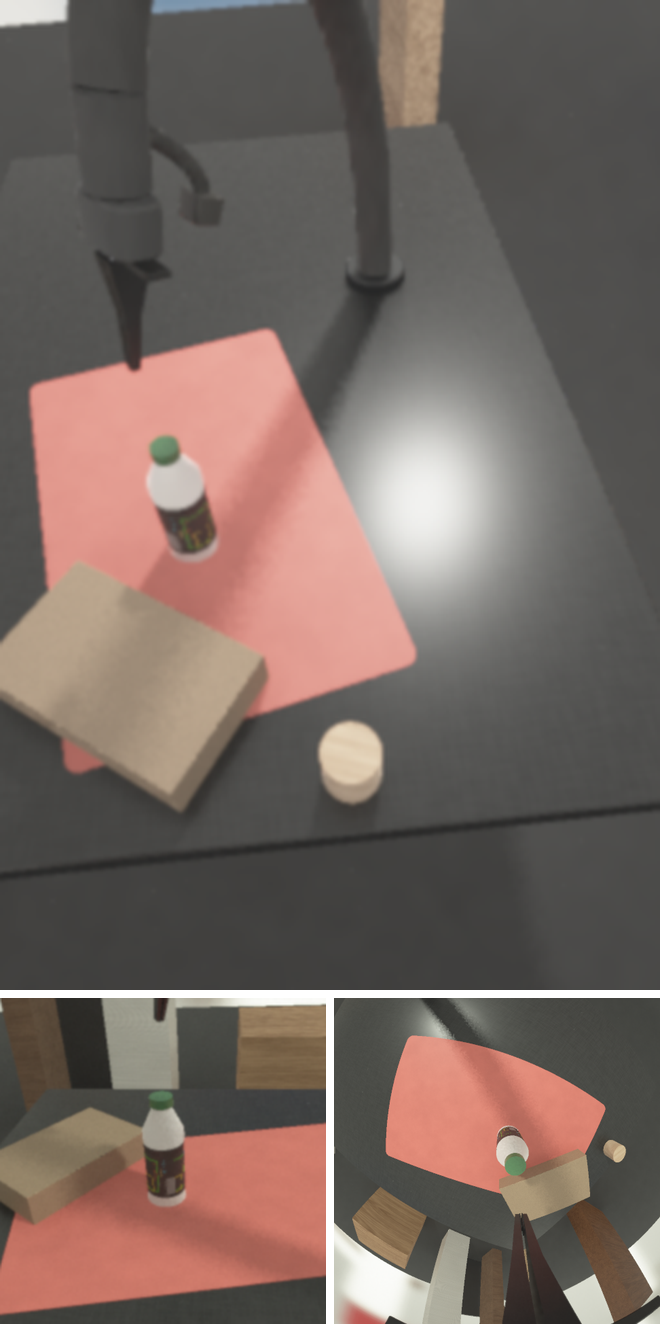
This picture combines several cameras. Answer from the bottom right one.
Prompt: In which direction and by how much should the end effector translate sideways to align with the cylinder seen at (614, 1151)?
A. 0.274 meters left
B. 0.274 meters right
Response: B. 0.274 meters right

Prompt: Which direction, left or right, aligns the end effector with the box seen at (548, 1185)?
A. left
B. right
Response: B. right

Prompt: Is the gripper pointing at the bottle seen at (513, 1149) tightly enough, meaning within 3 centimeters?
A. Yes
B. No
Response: B. No

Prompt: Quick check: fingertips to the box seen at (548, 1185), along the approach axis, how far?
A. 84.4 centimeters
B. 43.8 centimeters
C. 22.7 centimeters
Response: C. 22.7 centimeters

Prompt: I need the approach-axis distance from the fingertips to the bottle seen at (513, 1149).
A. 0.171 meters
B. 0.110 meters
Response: B. 0.110 meters

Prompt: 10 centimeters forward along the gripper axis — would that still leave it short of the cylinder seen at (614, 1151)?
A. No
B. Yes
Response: B. Yes

